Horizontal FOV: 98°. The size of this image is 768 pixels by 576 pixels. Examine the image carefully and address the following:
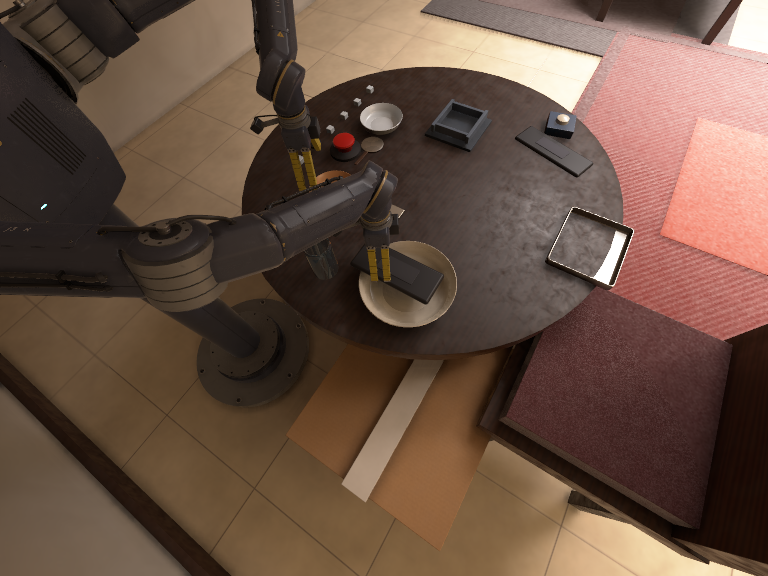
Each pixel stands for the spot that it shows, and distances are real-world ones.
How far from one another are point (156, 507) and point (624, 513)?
1.654 metres

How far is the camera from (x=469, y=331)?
0.871 meters

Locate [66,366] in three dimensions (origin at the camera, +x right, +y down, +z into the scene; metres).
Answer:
(-1.602, 0.396, 1.695)

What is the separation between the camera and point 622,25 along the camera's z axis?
2.778m

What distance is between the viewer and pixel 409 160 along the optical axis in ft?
3.824

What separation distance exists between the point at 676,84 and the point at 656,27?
756 mm

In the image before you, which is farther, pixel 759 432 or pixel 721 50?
pixel 721 50

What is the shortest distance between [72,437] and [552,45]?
4.000 meters

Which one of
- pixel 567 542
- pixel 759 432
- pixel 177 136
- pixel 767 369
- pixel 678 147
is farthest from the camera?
pixel 177 136

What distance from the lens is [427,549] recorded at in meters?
1.280

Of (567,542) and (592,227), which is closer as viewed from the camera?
(592,227)

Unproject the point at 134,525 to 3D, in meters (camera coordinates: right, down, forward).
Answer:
(-0.936, 0.891, 1.260)

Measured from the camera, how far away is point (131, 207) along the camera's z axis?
2.170 meters

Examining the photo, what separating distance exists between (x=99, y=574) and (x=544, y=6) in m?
4.486

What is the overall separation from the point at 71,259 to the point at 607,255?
3.770 feet

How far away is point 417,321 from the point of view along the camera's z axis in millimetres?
875

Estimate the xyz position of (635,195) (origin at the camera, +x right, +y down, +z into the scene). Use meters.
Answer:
(1.474, -0.542, 1.970)

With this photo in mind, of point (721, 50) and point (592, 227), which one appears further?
point (721, 50)

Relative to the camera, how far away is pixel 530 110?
125.1 cm

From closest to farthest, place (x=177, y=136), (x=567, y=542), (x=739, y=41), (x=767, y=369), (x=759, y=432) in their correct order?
(x=759, y=432)
(x=767, y=369)
(x=567, y=542)
(x=177, y=136)
(x=739, y=41)

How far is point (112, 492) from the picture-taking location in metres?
1.336

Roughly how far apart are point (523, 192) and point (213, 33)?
2913mm

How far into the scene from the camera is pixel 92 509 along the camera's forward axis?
119.8cm
